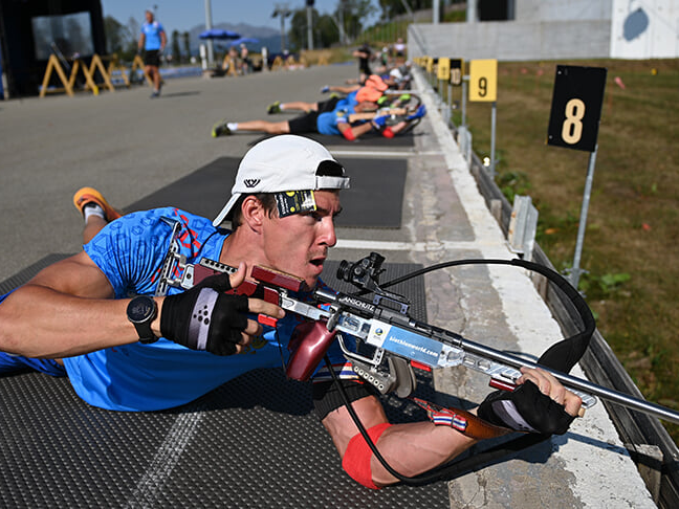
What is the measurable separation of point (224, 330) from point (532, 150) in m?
12.1

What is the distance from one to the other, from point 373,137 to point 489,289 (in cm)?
719

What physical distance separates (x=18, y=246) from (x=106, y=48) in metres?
24.0

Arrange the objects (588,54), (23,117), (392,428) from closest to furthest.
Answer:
(392,428) → (23,117) → (588,54)

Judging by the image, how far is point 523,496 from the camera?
224cm

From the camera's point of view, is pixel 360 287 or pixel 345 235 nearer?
pixel 360 287

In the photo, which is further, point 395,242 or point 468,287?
point 395,242

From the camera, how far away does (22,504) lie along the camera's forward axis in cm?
225

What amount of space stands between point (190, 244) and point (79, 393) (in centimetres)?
102

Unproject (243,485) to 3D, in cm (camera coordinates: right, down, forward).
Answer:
(-38, 92, 234)

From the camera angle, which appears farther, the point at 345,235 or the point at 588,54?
the point at 588,54

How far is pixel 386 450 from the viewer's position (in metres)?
2.12

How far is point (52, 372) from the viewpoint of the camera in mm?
3019

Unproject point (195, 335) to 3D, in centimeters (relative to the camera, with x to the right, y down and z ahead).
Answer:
(-45, 25, 183)

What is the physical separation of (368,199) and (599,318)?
108 inches

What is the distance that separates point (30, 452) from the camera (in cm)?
254

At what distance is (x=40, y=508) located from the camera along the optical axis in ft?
7.30

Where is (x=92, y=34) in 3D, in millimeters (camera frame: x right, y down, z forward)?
(-10548, -9430, 25205)

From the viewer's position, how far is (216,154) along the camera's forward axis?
929 centimetres

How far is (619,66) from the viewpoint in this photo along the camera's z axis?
38.0 m

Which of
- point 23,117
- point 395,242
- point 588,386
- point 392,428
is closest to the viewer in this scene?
point 588,386

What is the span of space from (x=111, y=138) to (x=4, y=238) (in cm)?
599

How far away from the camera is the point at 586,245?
281 inches
